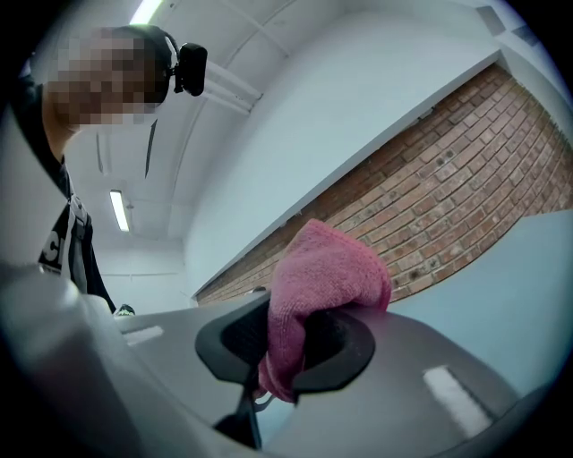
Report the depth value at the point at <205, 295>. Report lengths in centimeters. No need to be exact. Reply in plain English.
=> Looking through the camera, the point at <205, 295> is about 231 cm away.
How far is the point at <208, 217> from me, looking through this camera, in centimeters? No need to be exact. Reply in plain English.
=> The distance from the camera to the point at <208, 217> is 176 cm.
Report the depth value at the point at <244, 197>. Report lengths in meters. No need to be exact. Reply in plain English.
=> The point at <244, 197> has a depth from the camera of 1.10 m.
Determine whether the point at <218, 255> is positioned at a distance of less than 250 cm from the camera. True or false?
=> True
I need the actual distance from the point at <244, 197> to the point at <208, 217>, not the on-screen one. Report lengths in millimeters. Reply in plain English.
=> The distance of the point at <244, 197> from the point at <208, 217> is about 1030 mm.
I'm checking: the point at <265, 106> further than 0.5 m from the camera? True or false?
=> True
